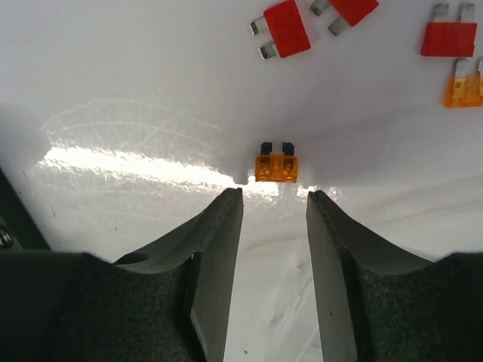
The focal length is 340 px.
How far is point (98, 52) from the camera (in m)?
0.132
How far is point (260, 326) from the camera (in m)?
0.203
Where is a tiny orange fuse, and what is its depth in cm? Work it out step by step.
Location: (273, 167)
Edges: (255, 162), (297, 162)
Apparent size = 297 − 255 = 42 px
Real size ≈ 1.8 cm
Distance = focal length × real size ÷ apparent size = 340 × 1.8 ÷ 42 = 14.6 cm
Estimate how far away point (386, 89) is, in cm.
13.8
